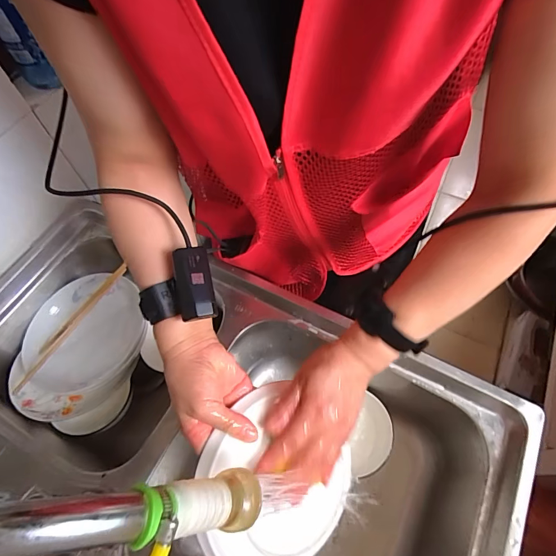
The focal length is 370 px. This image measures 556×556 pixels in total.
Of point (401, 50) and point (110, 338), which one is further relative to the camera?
point (110, 338)

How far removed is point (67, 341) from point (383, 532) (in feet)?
1.847

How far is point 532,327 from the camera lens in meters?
1.190

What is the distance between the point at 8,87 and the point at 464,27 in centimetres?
55.8

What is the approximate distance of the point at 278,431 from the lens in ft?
1.191

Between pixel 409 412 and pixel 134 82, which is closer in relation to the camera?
pixel 134 82

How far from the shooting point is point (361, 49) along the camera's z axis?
0.777 ft

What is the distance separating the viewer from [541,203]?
29.0 cm

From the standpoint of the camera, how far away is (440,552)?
47.0 cm

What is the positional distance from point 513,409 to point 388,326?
0.234 meters

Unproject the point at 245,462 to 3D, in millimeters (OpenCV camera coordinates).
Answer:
(-31, 178, 358)

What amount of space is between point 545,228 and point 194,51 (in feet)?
0.982

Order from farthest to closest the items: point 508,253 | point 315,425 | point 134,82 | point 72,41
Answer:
point 315,425 → point 508,253 → point 134,82 → point 72,41

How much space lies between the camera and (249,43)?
25.2 centimetres

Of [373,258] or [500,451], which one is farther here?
[373,258]

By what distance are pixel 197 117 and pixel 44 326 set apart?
51.9cm

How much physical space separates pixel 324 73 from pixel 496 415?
1.453 feet

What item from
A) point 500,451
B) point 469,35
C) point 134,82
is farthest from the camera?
point 500,451

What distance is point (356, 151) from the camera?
312mm

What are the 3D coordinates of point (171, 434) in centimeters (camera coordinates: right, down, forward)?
(-13.7, 20.3, 47.9)

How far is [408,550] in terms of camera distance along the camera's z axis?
0.519 m

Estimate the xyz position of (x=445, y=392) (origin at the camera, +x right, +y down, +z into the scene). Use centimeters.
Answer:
(22.0, 15.0, 48.6)

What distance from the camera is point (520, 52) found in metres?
0.224
